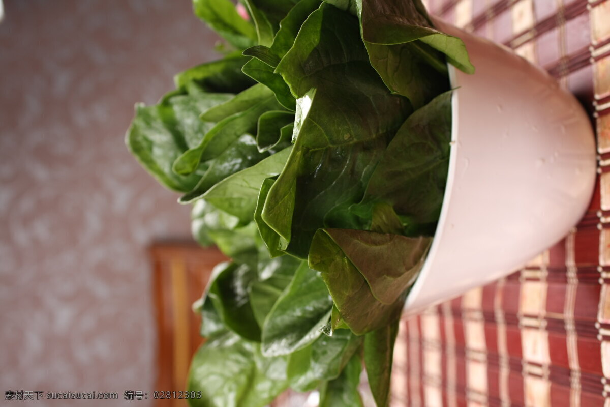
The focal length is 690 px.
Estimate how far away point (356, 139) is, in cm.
40.0
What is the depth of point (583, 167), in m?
0.497
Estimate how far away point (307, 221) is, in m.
0.413
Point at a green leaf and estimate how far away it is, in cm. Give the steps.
Pixel: (415, 166)
Opposite edges: (395, 210), (449, 91)
Size in pixels = sqrt((449 - 395)^2 + (210 - 91)^2) = 131 px
Actual size: about 8.0 cm
Distance = focal length * actual size / size in pixels = 690 * 8.0 / 131 = 42.1 cm
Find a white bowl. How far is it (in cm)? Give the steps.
Pixel: (504, 173)
Opposite edges: (463, 292), (534, 67)
Size in pixels = sqrt((534 - 463)^2 + (292 - 67)^2) = 236 px
Actual size: about 15.4 cm
Distance = focal length * actual size / size in pixels = 690 * 15.4 / 236 = 45.0 cm
